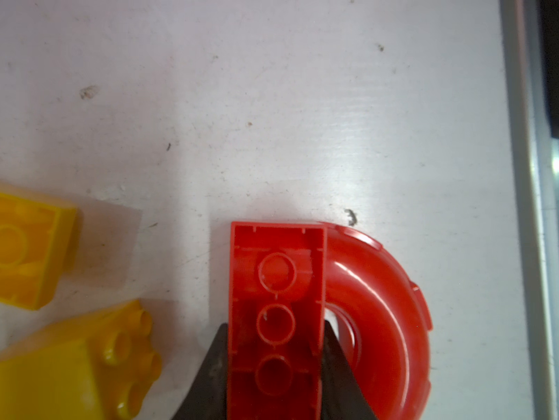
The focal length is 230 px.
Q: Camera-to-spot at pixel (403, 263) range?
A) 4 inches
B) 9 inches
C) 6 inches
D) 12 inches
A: A
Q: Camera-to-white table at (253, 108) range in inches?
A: 4 inches.
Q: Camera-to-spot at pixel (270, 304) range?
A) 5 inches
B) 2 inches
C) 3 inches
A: C
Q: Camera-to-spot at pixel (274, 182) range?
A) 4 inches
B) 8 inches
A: A
